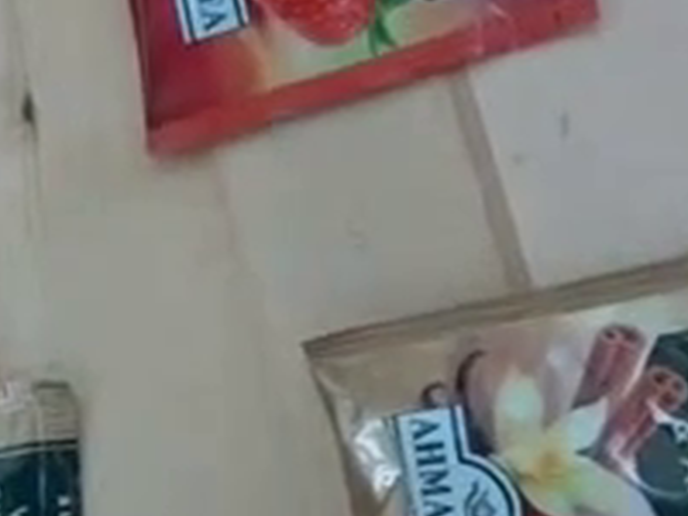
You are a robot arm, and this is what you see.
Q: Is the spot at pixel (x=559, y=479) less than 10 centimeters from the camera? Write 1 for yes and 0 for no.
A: 0
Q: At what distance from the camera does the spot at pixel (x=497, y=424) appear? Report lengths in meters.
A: 0.171
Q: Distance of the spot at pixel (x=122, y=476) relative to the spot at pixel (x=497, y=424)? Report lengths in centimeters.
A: 6.6
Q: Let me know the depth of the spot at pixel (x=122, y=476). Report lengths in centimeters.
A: 19.1
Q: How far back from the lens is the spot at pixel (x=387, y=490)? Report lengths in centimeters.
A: 17.4
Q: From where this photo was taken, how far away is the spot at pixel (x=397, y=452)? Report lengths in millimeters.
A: 174
